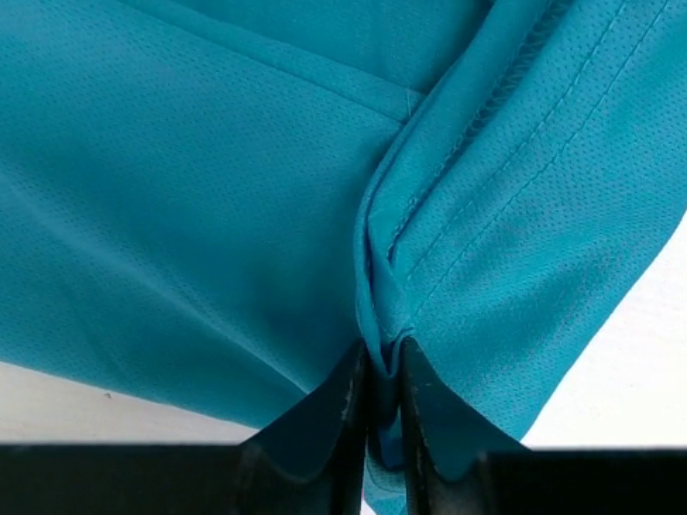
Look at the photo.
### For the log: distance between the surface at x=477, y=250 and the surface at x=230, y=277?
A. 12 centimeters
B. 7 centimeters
B.

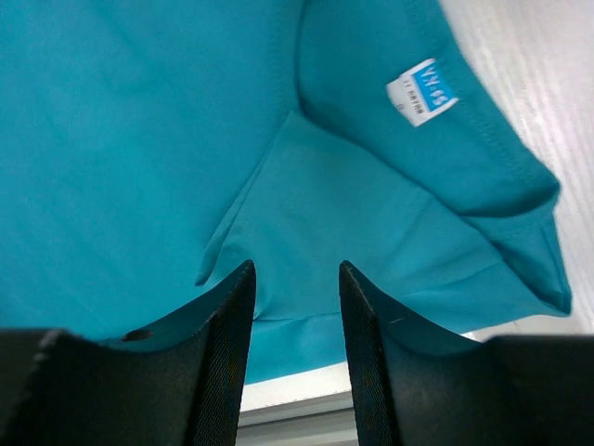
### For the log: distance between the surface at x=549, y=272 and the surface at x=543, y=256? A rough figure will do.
1 centimeter

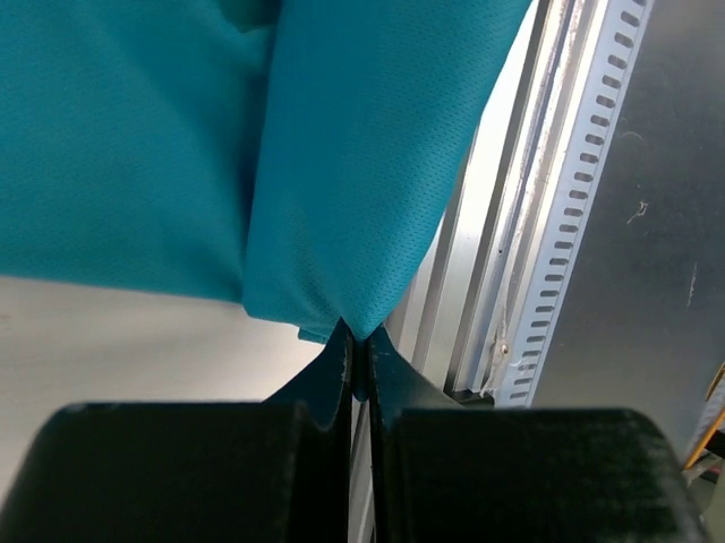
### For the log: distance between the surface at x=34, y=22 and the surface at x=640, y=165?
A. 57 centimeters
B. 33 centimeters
B.

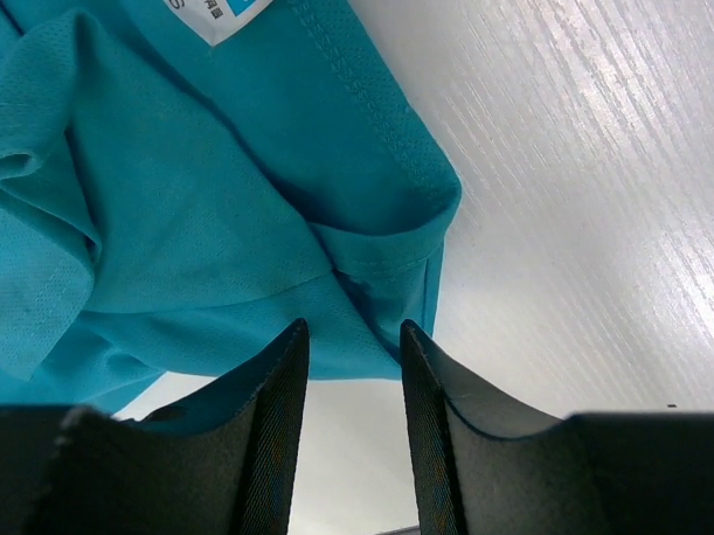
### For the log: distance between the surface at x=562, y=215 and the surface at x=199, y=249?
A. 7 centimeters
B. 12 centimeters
B.

